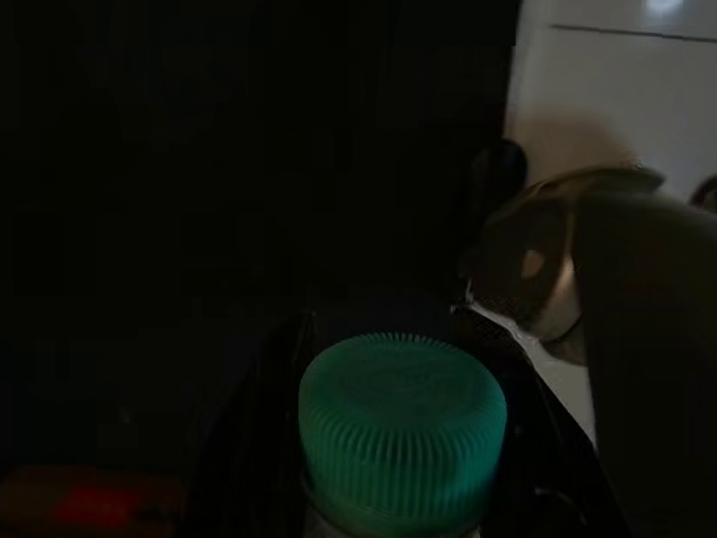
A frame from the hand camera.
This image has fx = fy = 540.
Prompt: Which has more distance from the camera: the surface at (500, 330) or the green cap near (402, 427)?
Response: surface at (500, 330)

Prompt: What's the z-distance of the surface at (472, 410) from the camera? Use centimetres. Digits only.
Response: 6.8

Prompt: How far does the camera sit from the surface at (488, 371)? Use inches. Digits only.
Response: 3.0

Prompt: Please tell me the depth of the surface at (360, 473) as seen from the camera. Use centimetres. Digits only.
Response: 6.5

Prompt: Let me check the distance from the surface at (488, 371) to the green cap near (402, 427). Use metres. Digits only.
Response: 0.018

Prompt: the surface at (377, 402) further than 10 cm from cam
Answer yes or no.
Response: no

